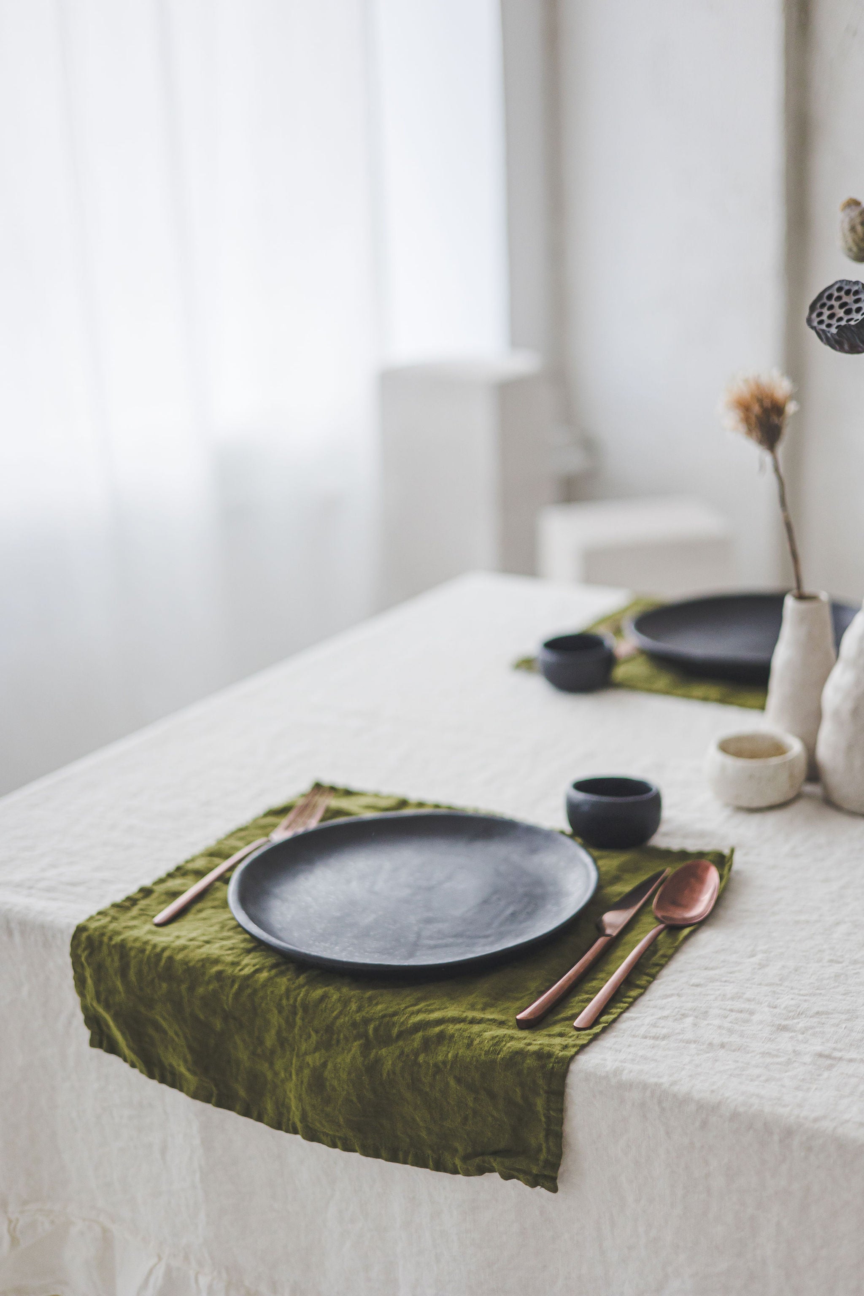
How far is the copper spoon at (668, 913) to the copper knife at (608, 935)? 0.05 m
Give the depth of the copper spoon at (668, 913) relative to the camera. 1.34 m
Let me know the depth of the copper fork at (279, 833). 1.50 m
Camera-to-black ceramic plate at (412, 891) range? 1.40 m
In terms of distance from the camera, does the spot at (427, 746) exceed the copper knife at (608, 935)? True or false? true
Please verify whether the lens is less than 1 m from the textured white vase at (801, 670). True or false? false
